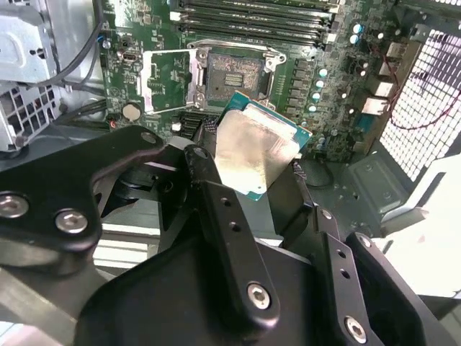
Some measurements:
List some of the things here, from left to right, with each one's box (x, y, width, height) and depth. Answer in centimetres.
1. black cable: [28, 0, 76, 87]; 25.4 cm
2. black cable: [58, 84, 47, 13]; 33.6 cm
3. black cable: [63, 119, 47, 14]; 36.0 cm
4. green motherboard: [102, 0, 303, 162]; 30.3 cm
5. black RAM slot: [180, 21, 141, 25]; 27.9 cm
6. black RAM slot: [182, 7, 146, 27]; 27.5 cm
7. metal CPU socket: [206, 53, 59, 49]; 30.4 cm

